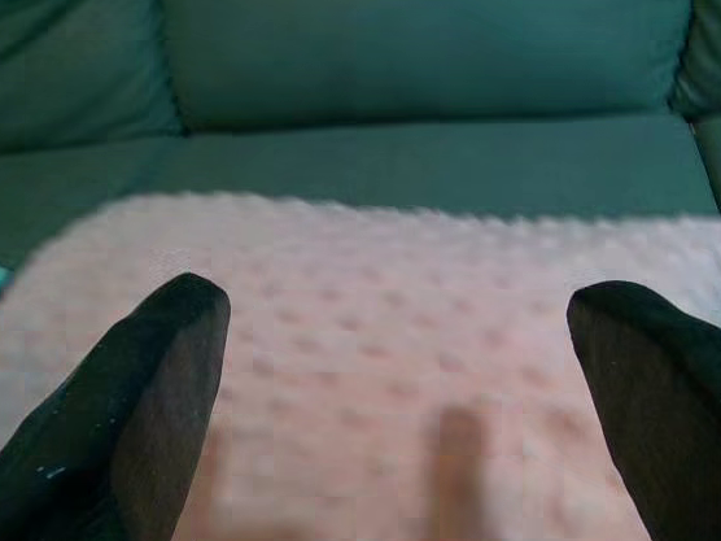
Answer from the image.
camera-to-point at (485, 29) distance (centimeters): 46.3
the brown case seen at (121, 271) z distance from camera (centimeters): Not in this picture.
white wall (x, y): Not visible.
pillow pixel: (396, 308)
